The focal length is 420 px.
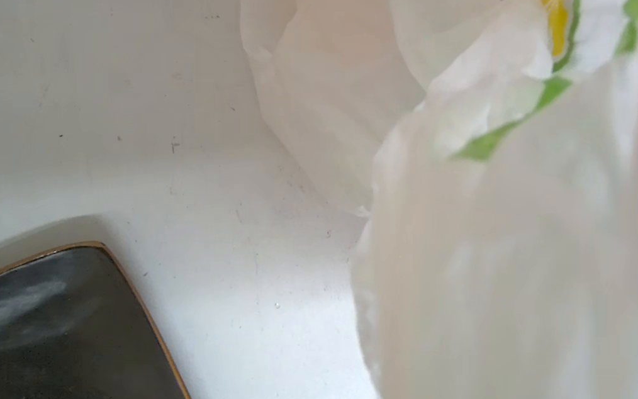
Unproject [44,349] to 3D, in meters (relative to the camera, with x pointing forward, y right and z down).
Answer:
(0.246, -0.130, 0.069)

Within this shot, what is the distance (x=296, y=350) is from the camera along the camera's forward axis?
0.28m

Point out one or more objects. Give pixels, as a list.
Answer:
- film (562, 303)

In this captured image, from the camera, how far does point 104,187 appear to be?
10.80 inches

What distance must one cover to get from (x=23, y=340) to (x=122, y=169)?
91 mm

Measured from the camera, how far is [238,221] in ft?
0.94

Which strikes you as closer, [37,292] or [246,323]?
[37,292]

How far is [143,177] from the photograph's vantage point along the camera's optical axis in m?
0.28

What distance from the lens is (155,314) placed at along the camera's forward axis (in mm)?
270

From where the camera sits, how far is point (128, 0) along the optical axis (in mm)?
291

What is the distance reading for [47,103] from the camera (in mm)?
275

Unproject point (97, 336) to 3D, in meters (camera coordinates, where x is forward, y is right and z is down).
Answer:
(0.249, -0.108, 0.065)

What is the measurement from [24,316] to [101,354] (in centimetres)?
3.8

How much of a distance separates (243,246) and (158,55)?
0.12 metres

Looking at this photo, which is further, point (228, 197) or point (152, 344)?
point (228, 197)

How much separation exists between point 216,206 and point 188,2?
0.13m

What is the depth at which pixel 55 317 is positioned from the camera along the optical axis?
24.7cm
